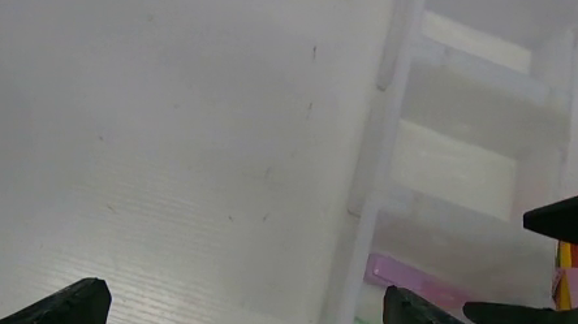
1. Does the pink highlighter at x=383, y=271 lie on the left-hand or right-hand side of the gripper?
right
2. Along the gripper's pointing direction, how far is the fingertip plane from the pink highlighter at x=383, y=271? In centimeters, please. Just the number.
14.6
